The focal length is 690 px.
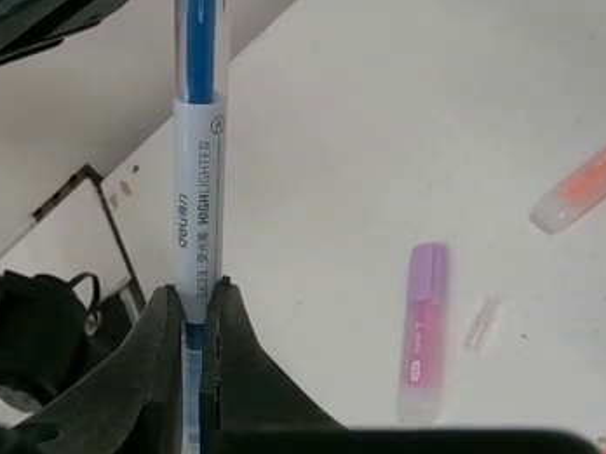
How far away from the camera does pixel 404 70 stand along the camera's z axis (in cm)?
58.6

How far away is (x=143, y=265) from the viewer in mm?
638

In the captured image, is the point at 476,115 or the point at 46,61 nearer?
the point at 476,115

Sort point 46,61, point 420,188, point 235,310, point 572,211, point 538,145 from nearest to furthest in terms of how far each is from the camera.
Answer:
point 235,310, point 572,211, point 538,145, point 420,188, point 46,61

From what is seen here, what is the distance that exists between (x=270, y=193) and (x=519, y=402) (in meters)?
0.279

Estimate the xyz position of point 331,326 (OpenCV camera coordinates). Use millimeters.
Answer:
(19, 69, 488)

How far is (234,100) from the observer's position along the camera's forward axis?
704 mm

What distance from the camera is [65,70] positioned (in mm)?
714

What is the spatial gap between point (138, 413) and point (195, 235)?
0.053 metres

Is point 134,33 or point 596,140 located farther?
point 134,33

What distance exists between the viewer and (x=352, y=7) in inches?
26.61

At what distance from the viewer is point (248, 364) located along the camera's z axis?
9.8 centimetres

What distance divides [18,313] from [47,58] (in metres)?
0.349

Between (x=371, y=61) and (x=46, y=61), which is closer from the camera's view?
(x=371, y=61)

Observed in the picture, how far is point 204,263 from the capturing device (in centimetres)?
13.2

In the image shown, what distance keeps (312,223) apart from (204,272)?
0.419 m

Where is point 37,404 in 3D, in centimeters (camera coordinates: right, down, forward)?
(-18.4, 12.3, 46.2)

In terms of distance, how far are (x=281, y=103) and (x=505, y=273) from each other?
0.298 m

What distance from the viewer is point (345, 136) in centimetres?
58.4

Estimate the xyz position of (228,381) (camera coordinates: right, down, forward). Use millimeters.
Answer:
(-10, 20, 91)

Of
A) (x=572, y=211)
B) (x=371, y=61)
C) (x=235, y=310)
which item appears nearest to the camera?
(x=235, y=310)

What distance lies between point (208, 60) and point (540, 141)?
1.326ft

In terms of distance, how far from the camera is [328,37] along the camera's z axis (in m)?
0.671
